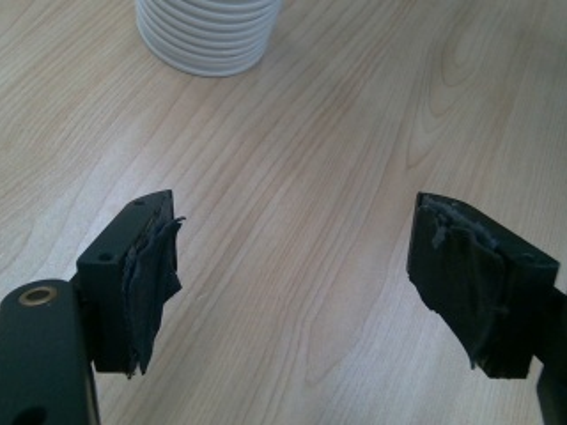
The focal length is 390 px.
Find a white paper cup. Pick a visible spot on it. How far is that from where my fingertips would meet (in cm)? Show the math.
Where the fingertips would meet: at (289, 219), depth ≈ 11.2 cm
White paper cup: at (206, 36), depth ≈ 17.8 cm
Ahead = object depth − fingertip depth = 17.8 − 11.2 = 6.6 cm
Right of the fingertips ≈ -3.2 cm
Down from the fingertips ≈ -8.4 cm
Total distance = √(ahead² + right² + down²) = √(6.6² + (-3.2)² + (-8.4)²) = 11.2 cm
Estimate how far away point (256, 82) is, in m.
0.208
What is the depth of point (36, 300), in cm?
7.1
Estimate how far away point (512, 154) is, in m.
0.237
